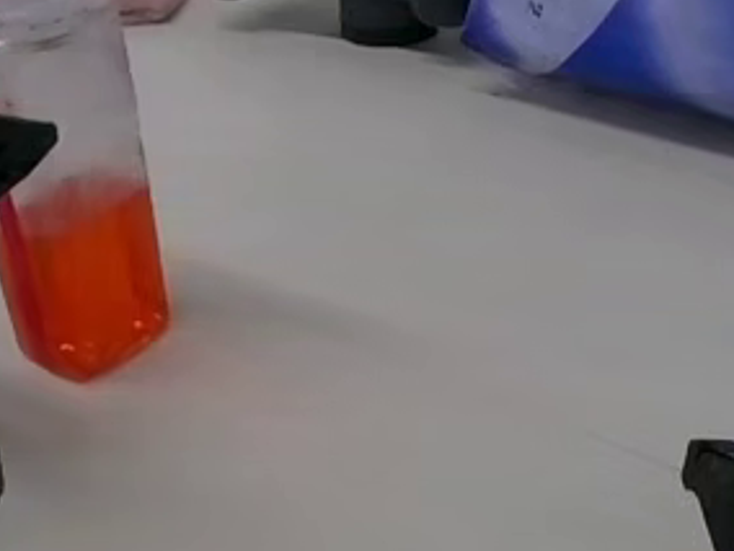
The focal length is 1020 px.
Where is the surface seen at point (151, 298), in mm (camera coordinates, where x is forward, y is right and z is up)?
(391, -84, -10)

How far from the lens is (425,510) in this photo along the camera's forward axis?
1.008 feet

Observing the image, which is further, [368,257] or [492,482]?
[368,257]

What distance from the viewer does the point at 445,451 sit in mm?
332

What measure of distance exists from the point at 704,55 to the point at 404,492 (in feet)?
0.931

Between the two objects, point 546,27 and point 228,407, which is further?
point 546,27

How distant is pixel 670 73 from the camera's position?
0.507 metres

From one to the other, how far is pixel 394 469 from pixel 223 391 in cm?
7.5

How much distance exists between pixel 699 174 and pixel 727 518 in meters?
0.425

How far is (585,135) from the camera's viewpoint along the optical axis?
54.7 cm

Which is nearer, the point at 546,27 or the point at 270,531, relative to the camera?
the point at 270,531

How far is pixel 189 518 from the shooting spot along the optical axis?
0.308 meters

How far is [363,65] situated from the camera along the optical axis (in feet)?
2.160

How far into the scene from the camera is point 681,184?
0.492 m

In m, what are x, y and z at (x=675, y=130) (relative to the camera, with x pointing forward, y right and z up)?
(0.543, 0.153, 0.071)

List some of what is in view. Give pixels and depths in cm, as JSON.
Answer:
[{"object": "bottle", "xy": [63, 151], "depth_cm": 34.1}]

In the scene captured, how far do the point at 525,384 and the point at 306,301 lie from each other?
10.0 centimetres

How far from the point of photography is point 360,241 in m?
0.459
